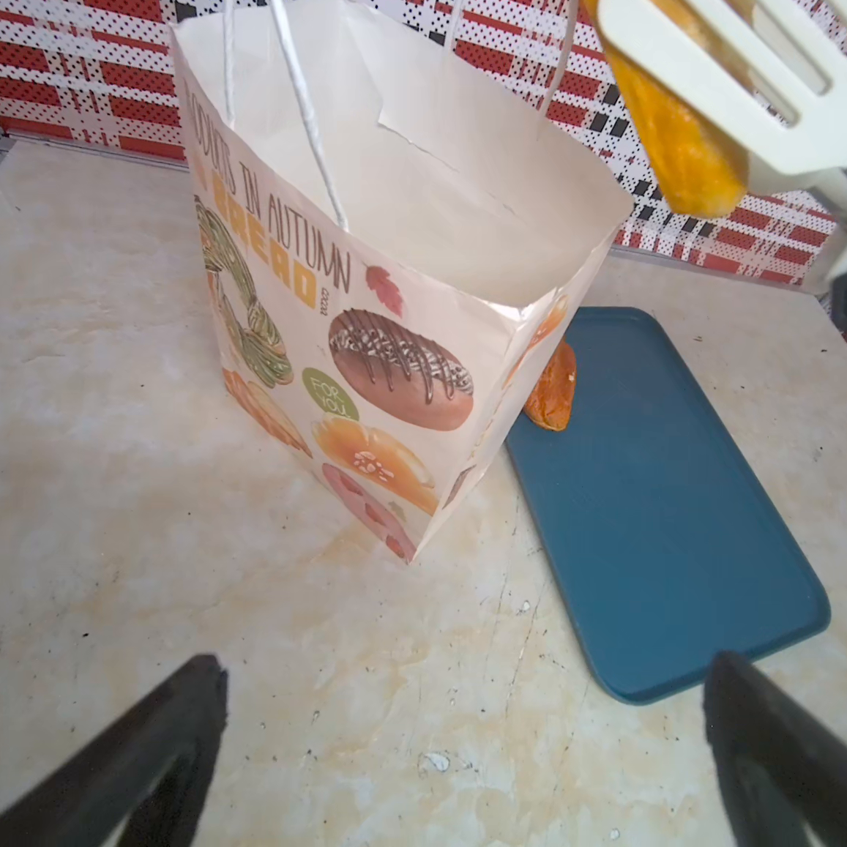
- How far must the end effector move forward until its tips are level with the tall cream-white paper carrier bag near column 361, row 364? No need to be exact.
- Roughly 16 cm.
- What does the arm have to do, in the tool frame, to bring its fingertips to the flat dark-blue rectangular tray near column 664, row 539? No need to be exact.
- 19 cm to the right, 23 cm down and 29 cm forward.
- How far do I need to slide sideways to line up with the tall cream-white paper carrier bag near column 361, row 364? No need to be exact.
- 5 cm to the left.
